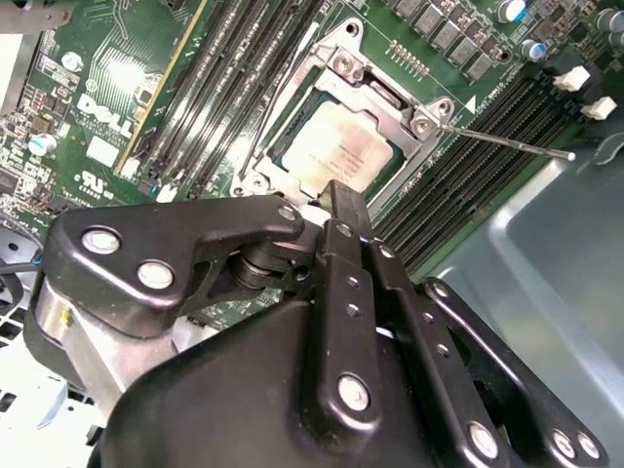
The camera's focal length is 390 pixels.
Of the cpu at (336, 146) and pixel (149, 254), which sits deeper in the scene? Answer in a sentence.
As for the cpu at (336, 146) and pixel (149, 254), the farther away is the cpu at (336, 146).
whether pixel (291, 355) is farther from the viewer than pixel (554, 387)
no
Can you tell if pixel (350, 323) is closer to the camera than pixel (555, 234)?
yes
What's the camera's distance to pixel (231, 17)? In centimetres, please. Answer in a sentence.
As far as I can tell, pixel (231, 17) is 15.9cm from the camera.
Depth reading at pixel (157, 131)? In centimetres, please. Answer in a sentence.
The depth at pixel (157, 131) is 18.0cm.
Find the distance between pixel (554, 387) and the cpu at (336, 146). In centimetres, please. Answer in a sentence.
The Euclidean distance from pixel (554, 387) to the cpu at (336, 146) measures 13.1cm.
